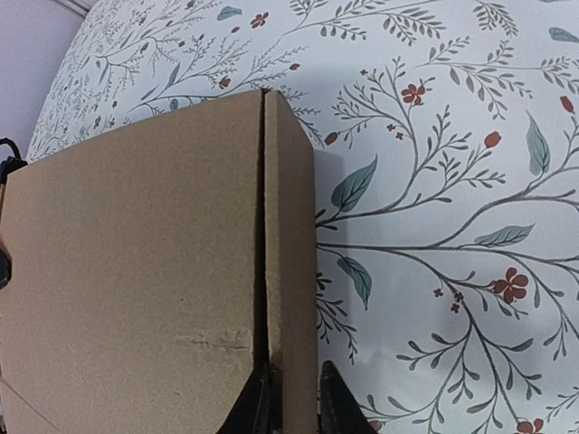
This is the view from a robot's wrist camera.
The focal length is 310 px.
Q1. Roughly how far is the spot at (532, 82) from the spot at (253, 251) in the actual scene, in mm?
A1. Roughly 160 mm.

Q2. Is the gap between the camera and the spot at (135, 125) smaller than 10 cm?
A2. No.

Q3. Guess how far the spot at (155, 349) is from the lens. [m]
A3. Roughly 0.112 m.

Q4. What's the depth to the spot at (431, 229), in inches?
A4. Roughly 5.2 in.

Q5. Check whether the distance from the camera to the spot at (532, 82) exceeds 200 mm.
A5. No.

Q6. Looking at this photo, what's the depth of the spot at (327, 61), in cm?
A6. Roughly 17.3 cm.

